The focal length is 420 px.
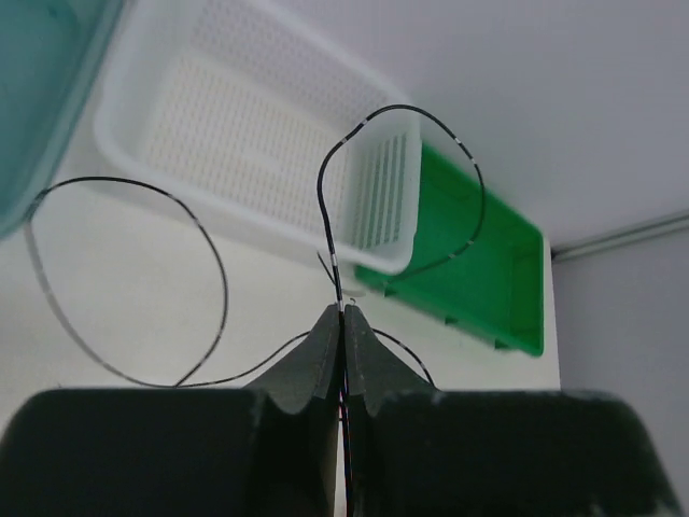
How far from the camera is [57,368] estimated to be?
1.222 feet

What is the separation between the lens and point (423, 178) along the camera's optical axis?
0.705 metres

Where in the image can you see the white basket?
(258, 233)

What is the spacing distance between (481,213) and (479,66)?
0.288 m

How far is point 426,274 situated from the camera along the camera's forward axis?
2.192 feet

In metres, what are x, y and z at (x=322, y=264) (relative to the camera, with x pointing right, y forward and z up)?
(-0.016, 0.553, 0.006)

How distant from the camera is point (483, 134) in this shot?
0.635 m

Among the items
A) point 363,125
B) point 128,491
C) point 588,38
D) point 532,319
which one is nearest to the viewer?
point 128,491

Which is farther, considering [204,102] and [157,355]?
[204,102]

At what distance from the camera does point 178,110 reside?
1.603 feet

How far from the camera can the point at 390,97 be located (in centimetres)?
56.9

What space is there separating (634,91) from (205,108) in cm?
54.1

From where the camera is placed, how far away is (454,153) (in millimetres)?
688

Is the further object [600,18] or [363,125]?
[363,125]

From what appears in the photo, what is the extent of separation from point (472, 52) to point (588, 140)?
0.252m

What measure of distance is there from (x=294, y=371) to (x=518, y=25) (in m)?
0.520

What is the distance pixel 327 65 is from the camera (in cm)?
53.3

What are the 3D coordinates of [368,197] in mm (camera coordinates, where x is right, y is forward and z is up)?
(46, 570, 96)
